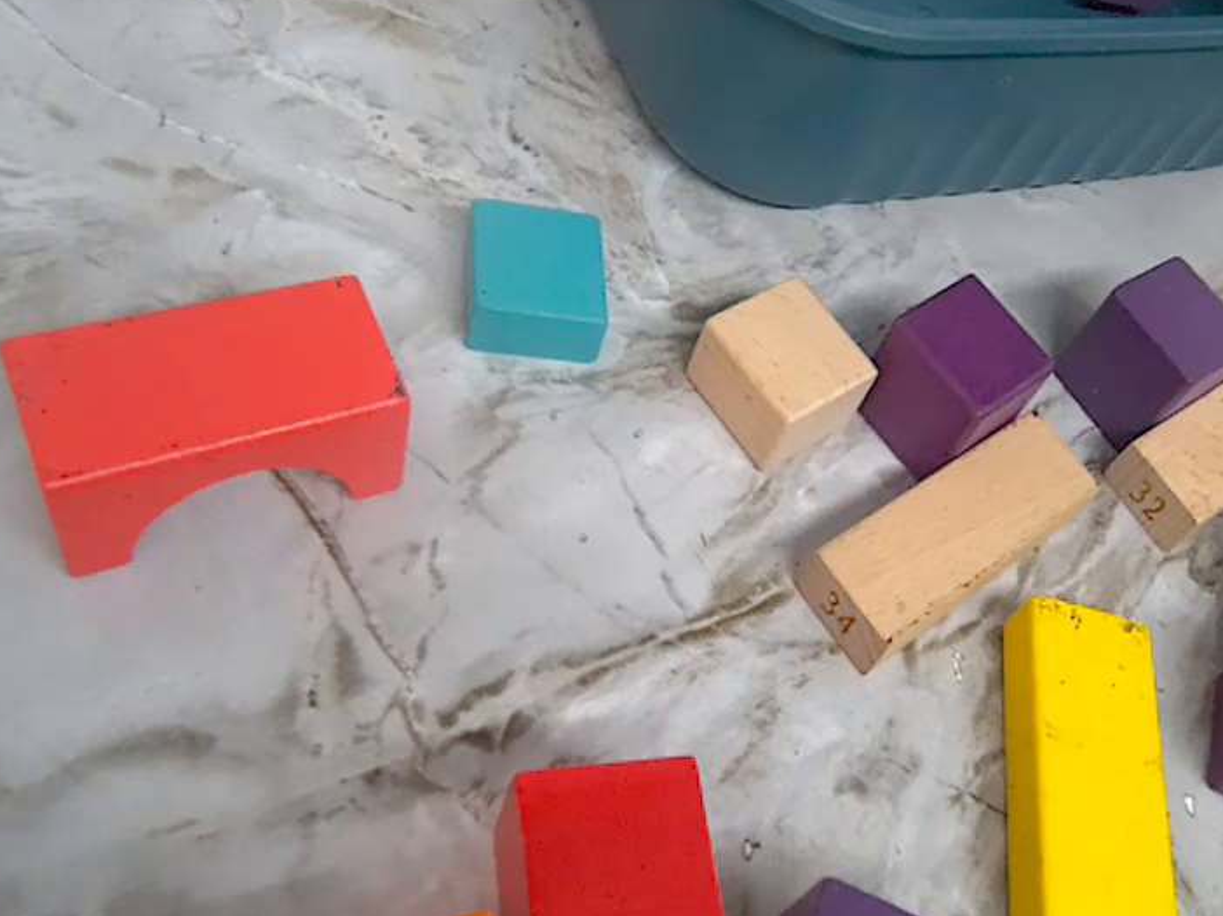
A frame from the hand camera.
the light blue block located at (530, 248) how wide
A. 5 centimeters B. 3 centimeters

B. 3 centimeters

